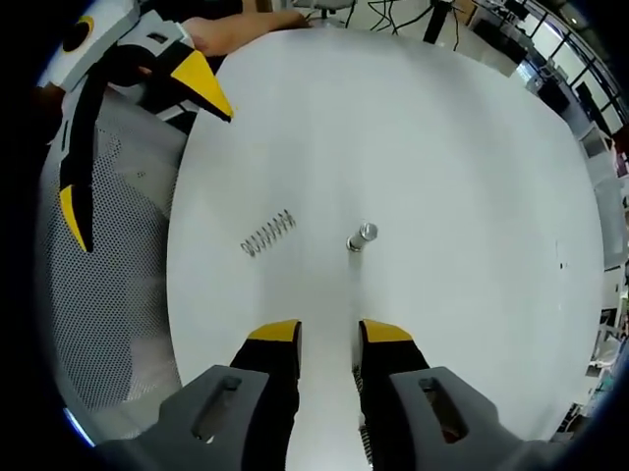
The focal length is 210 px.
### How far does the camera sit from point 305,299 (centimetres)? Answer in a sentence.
The distance from the camera to point 305,299 is 17.2 cm.

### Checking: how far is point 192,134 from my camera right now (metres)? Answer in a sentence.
Point 192,134 lies at roughly 0.213 m from the camera.

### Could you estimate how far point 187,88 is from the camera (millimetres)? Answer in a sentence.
Point 187,88 sits 71 mm from the camera.

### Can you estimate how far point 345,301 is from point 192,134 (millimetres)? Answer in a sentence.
The direct distance between point 192,134 and point 345,301 works out to 271 mm.

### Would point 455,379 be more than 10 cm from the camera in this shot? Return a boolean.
False

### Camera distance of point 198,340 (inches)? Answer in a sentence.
The camera sees point 198,340 at a depth of 6.4 in.

